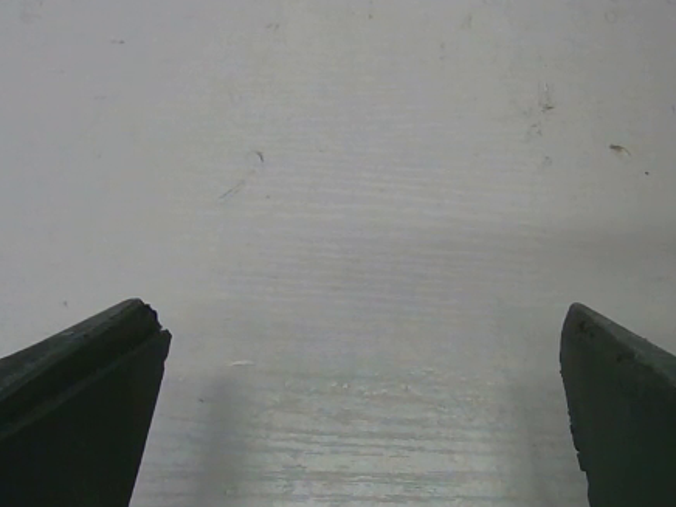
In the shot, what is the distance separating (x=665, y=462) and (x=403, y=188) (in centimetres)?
12.2

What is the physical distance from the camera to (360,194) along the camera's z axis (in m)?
0.204

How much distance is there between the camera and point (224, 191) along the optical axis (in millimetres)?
208

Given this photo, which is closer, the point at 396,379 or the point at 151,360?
the point at 151,360

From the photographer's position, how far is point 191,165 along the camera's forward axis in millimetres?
213

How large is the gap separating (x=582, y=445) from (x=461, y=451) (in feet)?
0.141

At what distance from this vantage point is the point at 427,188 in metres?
0.203

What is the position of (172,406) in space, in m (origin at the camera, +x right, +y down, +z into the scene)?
(-0.043, 0.040, 0.180)

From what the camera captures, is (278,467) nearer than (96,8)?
Yes

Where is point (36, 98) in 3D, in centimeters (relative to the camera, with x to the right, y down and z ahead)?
(-10.0, -5.2, 22.8)

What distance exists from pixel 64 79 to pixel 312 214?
0.101 m

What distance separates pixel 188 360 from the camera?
0.609 feet

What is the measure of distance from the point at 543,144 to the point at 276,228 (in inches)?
3.42

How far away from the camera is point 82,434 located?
0.109 meters

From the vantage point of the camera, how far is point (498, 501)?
6.45 inches

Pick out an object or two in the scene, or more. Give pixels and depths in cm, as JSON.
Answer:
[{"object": "bench", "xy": [374, 92], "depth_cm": 22.0}]

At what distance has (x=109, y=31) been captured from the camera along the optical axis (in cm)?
23.9

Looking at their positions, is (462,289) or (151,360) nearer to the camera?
(151,360)
